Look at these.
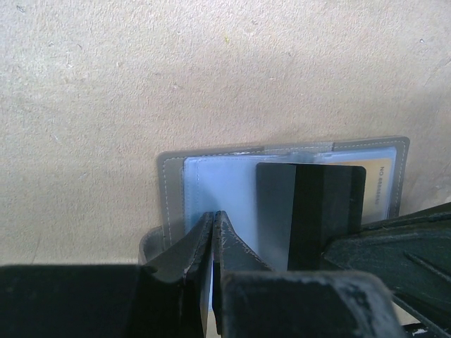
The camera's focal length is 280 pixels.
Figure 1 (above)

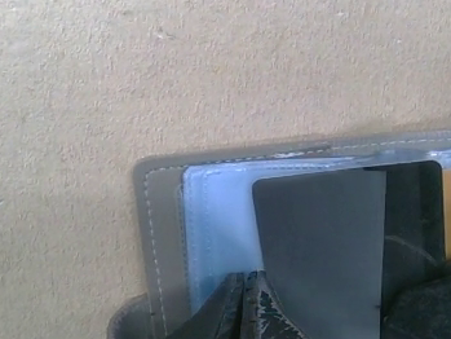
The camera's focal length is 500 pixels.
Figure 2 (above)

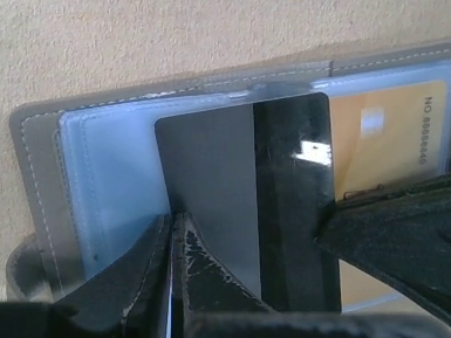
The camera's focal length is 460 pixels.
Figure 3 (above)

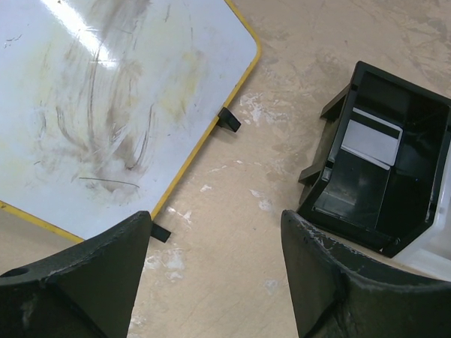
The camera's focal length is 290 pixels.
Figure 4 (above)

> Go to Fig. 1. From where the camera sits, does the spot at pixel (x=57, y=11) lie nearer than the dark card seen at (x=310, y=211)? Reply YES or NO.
YES
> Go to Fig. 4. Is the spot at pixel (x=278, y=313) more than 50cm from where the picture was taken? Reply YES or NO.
NO
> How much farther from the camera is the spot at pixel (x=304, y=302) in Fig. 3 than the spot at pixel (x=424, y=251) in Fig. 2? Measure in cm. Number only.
2.5
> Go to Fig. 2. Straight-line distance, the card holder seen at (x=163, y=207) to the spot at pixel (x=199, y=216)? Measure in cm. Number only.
1.1
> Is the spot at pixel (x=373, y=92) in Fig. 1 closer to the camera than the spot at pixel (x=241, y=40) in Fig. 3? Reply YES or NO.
NO
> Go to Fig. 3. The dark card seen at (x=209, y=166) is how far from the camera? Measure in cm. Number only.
14.8
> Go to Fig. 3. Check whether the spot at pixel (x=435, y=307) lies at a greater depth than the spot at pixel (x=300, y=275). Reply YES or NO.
NO
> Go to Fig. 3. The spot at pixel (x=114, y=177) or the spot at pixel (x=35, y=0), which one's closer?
spot at pixel (x=35, y=0)
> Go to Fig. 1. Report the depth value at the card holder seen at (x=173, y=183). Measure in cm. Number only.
14.7
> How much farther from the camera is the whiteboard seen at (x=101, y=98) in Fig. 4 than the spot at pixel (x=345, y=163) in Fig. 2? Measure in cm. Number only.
11.5
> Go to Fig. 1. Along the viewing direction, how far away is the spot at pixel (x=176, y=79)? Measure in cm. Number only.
13.4
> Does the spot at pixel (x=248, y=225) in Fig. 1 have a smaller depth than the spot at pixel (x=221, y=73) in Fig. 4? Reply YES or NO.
YES
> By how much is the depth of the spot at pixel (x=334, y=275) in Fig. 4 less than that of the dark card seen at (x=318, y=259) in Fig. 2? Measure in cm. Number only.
7.7
